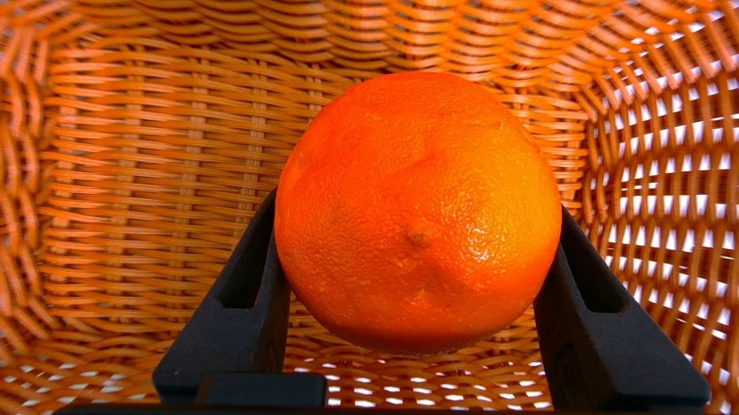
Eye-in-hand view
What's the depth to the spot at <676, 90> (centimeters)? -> 14.3 centimeters
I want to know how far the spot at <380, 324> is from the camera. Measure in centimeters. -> 7.5 centimeters
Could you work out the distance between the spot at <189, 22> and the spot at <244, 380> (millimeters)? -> 148 millimeters
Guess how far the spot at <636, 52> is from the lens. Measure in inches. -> 5.9 inches
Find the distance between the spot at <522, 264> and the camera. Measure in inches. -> 2.9 inches
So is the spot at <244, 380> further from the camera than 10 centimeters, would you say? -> no
